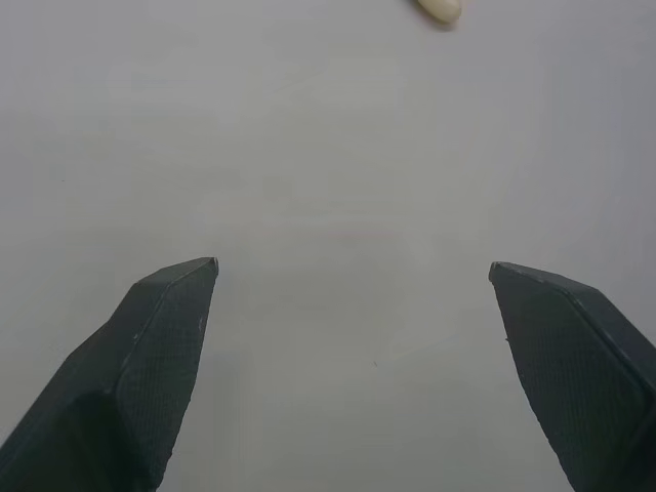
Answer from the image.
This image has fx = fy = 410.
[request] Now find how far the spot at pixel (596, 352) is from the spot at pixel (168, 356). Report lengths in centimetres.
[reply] about 7.2 cm
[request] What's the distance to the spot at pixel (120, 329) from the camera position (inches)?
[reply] about 2.5 in
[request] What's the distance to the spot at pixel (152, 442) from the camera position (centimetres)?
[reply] about 6.4 cm
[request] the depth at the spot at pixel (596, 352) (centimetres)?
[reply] about 6.4 cm
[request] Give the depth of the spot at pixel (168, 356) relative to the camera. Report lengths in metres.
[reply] about 0.072 m
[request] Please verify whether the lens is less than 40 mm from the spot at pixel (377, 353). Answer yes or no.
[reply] no
